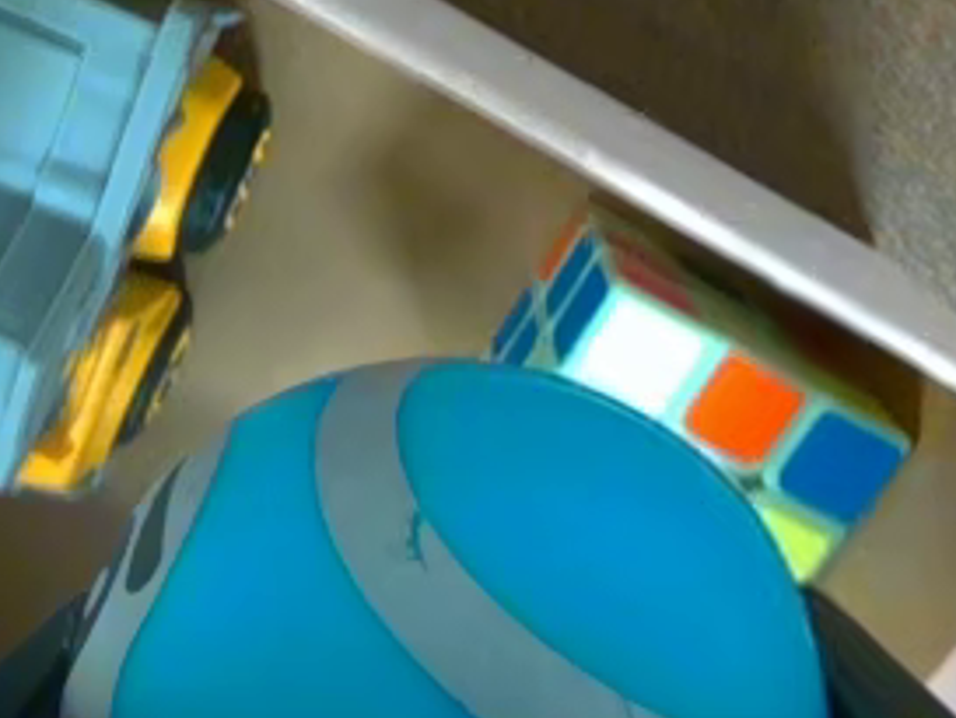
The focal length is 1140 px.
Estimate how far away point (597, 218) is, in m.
0.204
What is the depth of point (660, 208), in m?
0.131
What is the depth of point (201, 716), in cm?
7.0
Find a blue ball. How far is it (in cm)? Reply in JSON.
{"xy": [456, 607], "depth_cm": 7.3}
